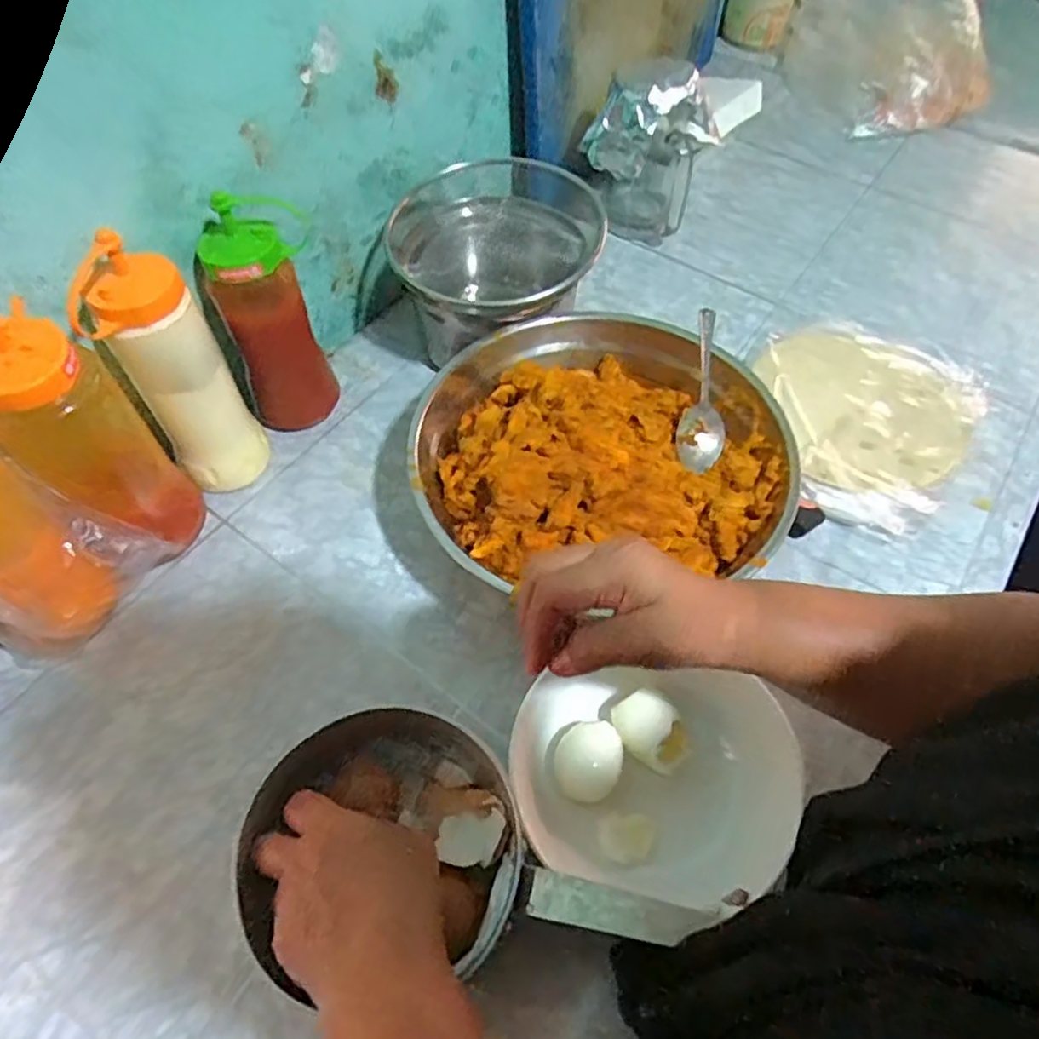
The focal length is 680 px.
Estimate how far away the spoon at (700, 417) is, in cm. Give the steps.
Edge pixels: (715, 313), (689, 471)
Real span parallel to the image plane ≈ 13.2 cm
Span in the image = √((715 - 689)² + (471 - 313)²) = 160 px
Distance from the camera = focal length × real span / span in the image = 680 × 13.2 / 160 = 56.1 cm
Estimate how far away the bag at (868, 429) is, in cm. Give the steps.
Edge pixels: (752, 366), (968, 454)
Real span parallel to the image plane ≈ 21.5 cm
Span in the image = √((968 - 752)² + (454 - 366)²) = 233 px
Distance from the camera = focal length × real span / span in the image = 680 × 21.5 / 233 = 62.7 cm
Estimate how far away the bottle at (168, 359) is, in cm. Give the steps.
Edge pixels: (87, 253), (263, 471)
Real span parallel to the image plane ≈ 21.9 cm
Span in the image = √((263 - 87)² + (471 - 253)²) = 280 px
Distance from the camera = focal length × real span / span in the image = 680 × 21.9 / 280 = 53.2 cm
